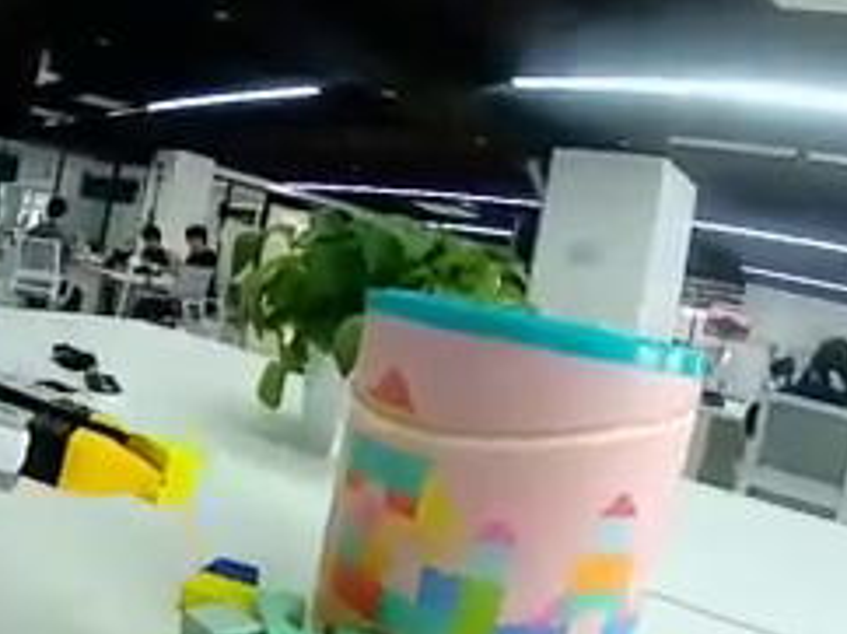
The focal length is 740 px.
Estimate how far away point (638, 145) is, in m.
5.193
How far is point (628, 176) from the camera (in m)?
4.879
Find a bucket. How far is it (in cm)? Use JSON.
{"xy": [512, 460], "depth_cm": 33.0}
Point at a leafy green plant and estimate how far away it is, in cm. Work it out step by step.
Location: (302, 288)
Edge pixels: (244, 327), (459, 235)
Size in the image = √((459 − 244)² + (327 − 235)²) = 234 px
True size ≈ 27.6 cm
Distance = focal length × true size ÷ size in the image = 740 × 27.6 ÷ 234 = 87.3 cm
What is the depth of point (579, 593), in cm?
33.9
